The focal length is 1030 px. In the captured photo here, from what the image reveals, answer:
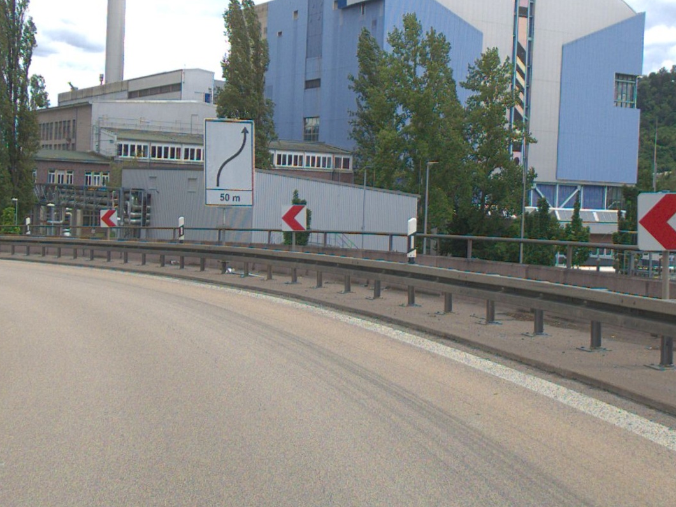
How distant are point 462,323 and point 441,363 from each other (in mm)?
2873

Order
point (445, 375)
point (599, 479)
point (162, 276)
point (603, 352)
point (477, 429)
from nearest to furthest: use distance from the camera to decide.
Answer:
point (599, 479) < point (477, 429) < point (445, 375) < point (603, 352) < point (162, 276)

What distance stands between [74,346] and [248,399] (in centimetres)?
467

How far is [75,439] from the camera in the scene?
7355mm

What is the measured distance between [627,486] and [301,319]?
949 cm

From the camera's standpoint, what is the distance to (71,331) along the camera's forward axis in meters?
14.4

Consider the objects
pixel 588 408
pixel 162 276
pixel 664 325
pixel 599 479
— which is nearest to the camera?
pixel 599 479

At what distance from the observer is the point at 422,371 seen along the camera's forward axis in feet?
33.4

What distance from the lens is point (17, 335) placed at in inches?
553

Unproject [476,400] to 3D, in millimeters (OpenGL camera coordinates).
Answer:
(1134, -1147, -8527)

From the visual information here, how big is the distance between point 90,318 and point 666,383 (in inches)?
390

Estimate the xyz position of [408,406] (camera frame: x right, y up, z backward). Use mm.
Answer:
(557, -1160, -8244)

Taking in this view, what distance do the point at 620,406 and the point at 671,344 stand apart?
3.00 m

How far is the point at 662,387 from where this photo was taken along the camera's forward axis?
8421 mm

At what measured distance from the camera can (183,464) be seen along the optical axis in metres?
6.65

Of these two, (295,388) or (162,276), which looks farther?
(162,276)

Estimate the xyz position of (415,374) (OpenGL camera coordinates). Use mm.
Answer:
(741, -1107, -9927)

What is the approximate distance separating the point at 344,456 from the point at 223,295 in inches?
506

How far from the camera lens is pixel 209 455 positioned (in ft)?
22.4

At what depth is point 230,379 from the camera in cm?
995

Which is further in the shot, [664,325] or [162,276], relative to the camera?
[162,276]

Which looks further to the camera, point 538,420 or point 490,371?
point 490,371

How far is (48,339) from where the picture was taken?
44.7ft
